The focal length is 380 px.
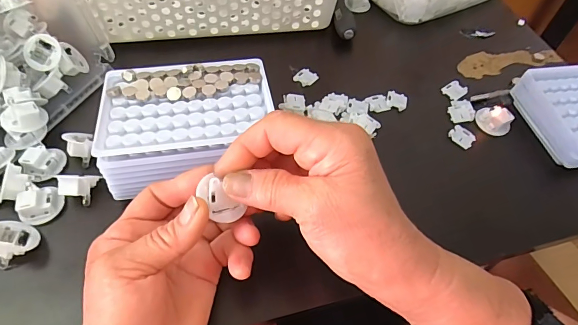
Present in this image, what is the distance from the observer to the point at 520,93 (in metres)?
0.375

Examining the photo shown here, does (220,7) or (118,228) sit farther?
(220,7)

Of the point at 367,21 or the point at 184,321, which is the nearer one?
the point at 184,321

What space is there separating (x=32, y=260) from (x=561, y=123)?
446mm

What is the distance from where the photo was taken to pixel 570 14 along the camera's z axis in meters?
0.731

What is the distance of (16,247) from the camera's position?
0.267 metres

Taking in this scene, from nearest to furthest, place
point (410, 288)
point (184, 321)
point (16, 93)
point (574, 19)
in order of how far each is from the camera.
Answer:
point (410, 288) → point (184, 321) → point (16, 93) → point (574, 19)

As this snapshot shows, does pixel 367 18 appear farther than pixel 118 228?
Yes

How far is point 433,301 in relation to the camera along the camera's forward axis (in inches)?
7.91

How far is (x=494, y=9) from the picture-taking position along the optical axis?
494mm

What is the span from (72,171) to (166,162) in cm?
9.7

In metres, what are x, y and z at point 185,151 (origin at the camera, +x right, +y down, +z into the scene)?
(-0.078, -0.009, 0.288)

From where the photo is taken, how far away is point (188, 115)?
0.966 ft

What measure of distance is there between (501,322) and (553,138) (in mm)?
214

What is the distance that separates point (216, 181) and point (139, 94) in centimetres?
12.3

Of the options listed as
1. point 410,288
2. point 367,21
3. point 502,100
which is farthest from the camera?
point 367,21

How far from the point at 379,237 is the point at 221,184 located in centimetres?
9.6

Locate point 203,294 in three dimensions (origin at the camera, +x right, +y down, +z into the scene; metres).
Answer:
(-0.054, 0.084, 0.244)

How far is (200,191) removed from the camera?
0.233 metres

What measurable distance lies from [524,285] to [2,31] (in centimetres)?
65.0

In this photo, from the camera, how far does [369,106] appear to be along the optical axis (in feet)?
1.240

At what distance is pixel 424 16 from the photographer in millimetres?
458

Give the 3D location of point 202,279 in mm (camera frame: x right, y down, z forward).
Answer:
(-56, 76, 248)
